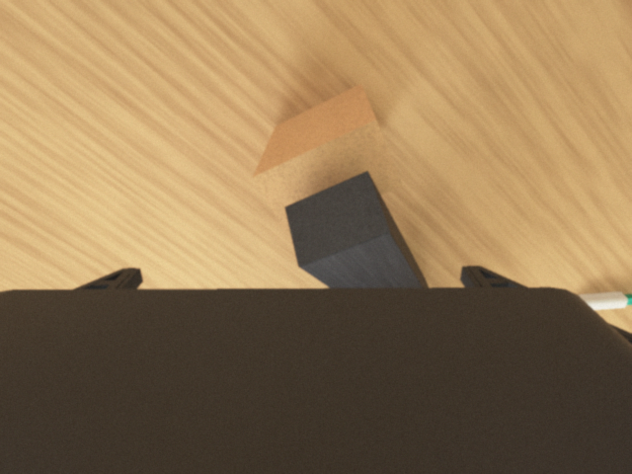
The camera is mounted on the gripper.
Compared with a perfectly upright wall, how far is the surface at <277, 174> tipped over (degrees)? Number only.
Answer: 90
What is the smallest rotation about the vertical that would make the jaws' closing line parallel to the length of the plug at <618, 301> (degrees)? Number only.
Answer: 6
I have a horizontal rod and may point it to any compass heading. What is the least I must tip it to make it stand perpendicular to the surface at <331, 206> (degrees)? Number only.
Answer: 35
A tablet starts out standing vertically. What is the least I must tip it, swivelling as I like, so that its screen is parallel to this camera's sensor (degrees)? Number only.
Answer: 59
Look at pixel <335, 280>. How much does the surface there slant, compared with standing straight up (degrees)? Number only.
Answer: 55
